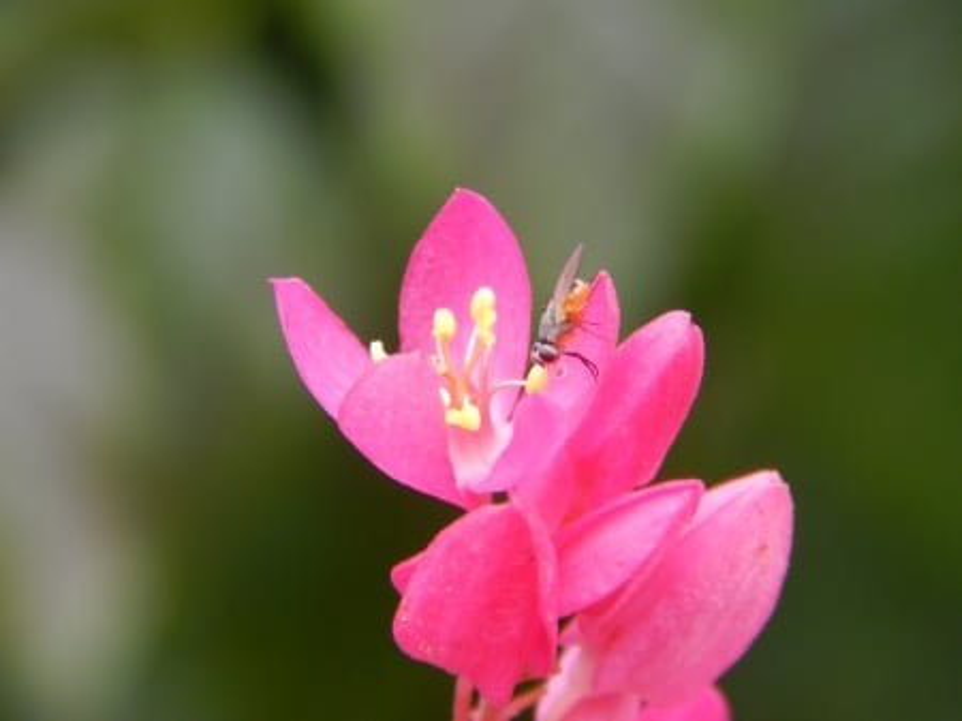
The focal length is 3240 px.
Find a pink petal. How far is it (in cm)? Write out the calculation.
Pixel: (697, 597)
Opposite edges: (621, 689), (787, 486)
Size in pixels = √((787 - 621)² + (689 - 486)²) = 262 px
Actual size ≈ 1.2 cm
Depth = focal length × actual size / size in pixels = 3240 × 1.2 / 262 = 14.8 cm
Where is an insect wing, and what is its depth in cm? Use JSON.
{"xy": [565, 283], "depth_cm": 14.7}
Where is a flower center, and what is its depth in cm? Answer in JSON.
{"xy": [471, 364], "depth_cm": 15.2}
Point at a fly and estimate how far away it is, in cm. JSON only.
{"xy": [563, 317], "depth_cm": 14.7}
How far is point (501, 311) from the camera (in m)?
0.152
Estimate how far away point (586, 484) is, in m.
0.144
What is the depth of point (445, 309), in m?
0.153
